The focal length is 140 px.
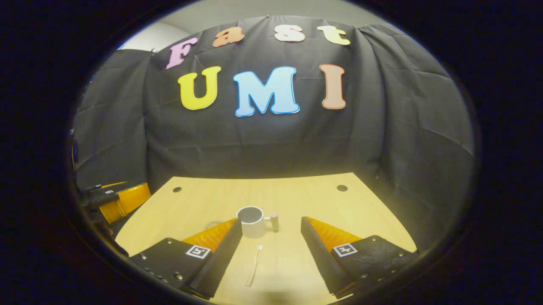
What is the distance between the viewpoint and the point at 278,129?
0.73 m

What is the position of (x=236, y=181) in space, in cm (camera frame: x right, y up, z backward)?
(-18.2, -10.2, -80.8)

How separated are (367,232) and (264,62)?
98.1cm

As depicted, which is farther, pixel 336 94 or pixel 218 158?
pixel 218 158

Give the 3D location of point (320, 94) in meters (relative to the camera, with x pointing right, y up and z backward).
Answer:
(0.280, 0.426, -0.615)

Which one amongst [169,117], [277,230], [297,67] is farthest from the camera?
[169,117]

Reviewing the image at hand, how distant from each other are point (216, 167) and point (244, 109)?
0.46 m

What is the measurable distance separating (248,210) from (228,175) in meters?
0.53

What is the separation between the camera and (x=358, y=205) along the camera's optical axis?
463mm

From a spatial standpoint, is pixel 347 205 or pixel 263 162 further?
pixel 263 162

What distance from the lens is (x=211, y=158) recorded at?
2.791 feet

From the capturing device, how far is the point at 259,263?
29.3 cm

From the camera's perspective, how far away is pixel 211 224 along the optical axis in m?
0.46

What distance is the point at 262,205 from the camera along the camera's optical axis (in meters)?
0.57

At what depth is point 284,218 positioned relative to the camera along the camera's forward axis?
1.583 ft

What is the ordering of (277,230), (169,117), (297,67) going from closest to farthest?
(277,230) < (297,67) < (169,117)

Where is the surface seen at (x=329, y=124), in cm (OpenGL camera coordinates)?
(35.0, 26.1, -70.0)

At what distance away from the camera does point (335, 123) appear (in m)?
0.70

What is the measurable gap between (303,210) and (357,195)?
0.27 m

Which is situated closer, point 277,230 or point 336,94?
point 277,230

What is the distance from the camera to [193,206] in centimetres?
58.0

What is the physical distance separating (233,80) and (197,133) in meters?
0.43

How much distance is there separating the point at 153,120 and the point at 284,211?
3.814 ft
